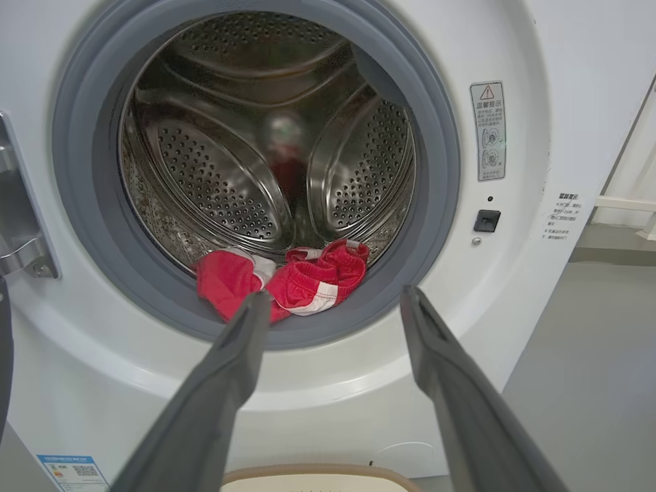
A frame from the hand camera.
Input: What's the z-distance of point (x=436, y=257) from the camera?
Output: It's 311 millimeters away.
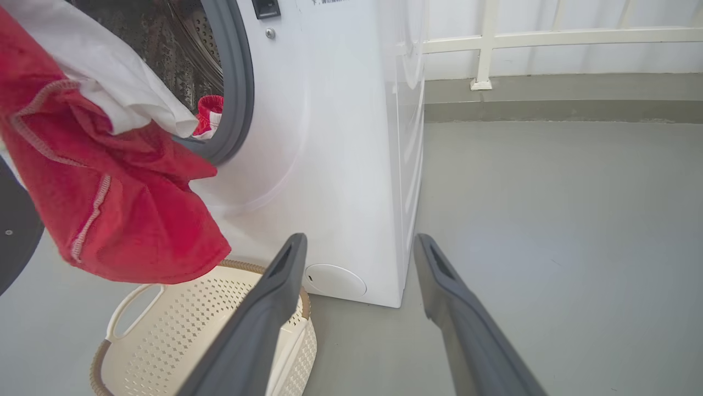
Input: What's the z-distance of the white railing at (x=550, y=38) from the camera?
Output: It's 750 millimeters away.
